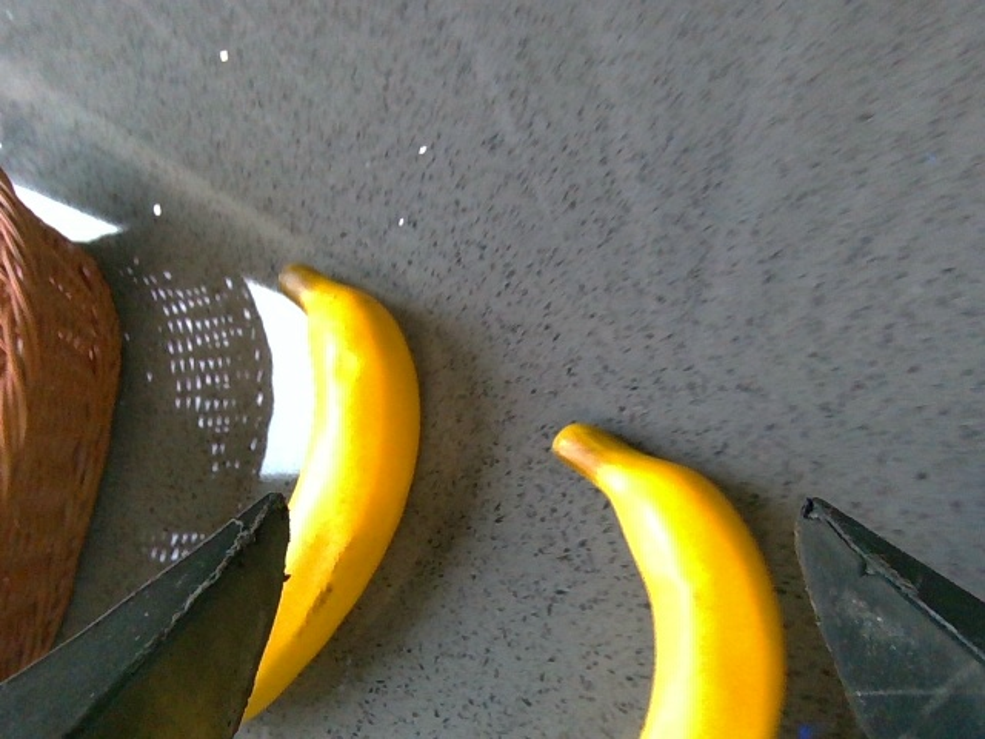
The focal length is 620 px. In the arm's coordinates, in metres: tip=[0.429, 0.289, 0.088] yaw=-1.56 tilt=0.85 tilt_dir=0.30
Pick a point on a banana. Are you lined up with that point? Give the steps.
Banana: pixel (719, 676)
Spot straight below the gripper: (617, 535)
Offset right in the image ~ 0.029 m
Offset up in the image ~ -0.039 m
Image right, in the arm's axes = (cos(yaw), sin(yaw)) = (cos(-1.56), sin(-1.56)) = (0.011, -1.000)
Image up, in the arm's axes = (-sin(yaw), cos(yaw)) = (1.000, 0.011)
Move = offset right * image right + offset up * image up = 0.029 * (0.011, -1.000) + (-0.039) * (1.000, 0.011) = (-0.039, -0.029) m
Goal = tip + move = (0.429, 0.289) + (-0.039, -0.029) = (0.390, 0.260) m
Distance to move = sqrt((-0.039)**2 + (-0.029)**2) = 0.049 m
Lined up (within 0.02 m)? 0.049 >= 0.02, so no
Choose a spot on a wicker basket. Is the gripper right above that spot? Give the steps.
Wicker basket: pixel (59, 327)
Spot straight below the gripper: (617, 535)
Offset right in the image ~ -0.220 m
Offset up in the image ~ 0.079 m
Image right, in the arm's axes = (cos(yaw), sin(yaw)) = (cos(-1.56), sin(-1.56)) = (0.011, -1.000)
Image up, in the arm's axes = (-sin(yaw), cos(yaw)) = (1.000, 0.011)
Move = offset right * image right + offset up * image up = -0.220 * (0.011, -1.000) + 0.079 * (1.000, 0.011) = (0.077, 0.221) m
Goal = tip + move = (0.429, 0.289) + (0.077, 0.221) = (0.506, 0.510) m
Distance to move = sqrt(0.077**2 + 0.221**2) = 0.234 m
Lined up (within 0.02 m)? 0.234 >= 0.02, so no
